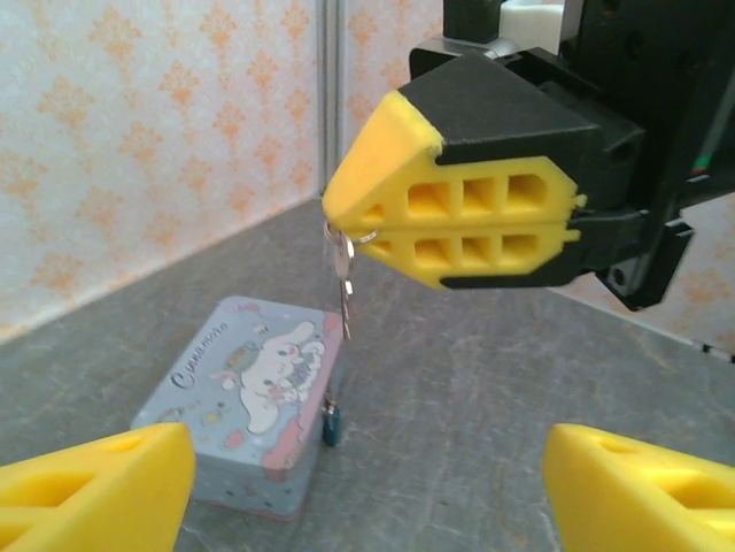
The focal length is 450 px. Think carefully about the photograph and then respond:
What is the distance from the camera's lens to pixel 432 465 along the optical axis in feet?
1.295

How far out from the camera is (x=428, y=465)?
1.294 feet

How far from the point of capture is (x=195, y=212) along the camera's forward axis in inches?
26.91

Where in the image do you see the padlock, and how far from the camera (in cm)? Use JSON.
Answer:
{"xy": [330, 423], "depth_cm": 39.2}

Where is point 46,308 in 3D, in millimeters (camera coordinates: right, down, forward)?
(-386, 39, 548)

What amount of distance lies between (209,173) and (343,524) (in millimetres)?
526

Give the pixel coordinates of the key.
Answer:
(346, 281)

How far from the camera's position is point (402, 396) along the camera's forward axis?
1.501ft

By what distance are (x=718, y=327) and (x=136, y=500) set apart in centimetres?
71.7

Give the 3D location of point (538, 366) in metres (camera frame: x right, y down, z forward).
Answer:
(0.196, 0.099, 0.500)

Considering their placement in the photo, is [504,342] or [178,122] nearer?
[504,342]

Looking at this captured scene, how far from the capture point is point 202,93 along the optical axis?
0.621 metres

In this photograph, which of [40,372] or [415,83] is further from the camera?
[40,372]

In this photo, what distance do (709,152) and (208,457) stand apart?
31.9 cm

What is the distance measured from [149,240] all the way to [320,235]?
0.823 feet

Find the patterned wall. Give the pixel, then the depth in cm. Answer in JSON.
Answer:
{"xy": [151, 151], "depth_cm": 59.3}

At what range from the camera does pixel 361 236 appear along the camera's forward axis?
0.409 ft

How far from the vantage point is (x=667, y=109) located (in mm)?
100

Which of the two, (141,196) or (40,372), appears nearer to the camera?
(40,372)

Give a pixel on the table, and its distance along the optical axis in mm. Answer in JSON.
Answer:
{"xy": [493, 380], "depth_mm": 481}

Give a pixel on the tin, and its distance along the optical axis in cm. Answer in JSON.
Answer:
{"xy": [247, 391], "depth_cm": 35.8}

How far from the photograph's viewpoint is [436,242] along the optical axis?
0.429 feet
